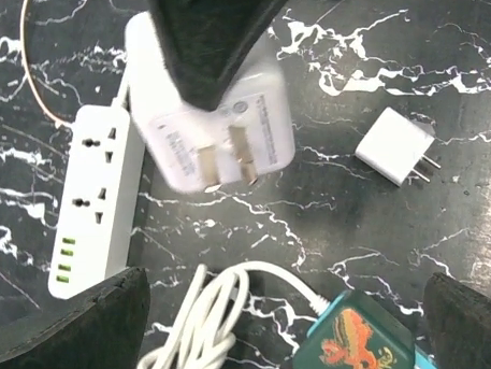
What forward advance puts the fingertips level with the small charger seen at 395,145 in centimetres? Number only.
17.6
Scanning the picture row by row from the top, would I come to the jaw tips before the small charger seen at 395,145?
no
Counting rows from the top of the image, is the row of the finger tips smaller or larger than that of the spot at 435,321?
smaller
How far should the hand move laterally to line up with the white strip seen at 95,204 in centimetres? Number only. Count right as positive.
-15.6
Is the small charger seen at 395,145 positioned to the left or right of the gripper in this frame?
right
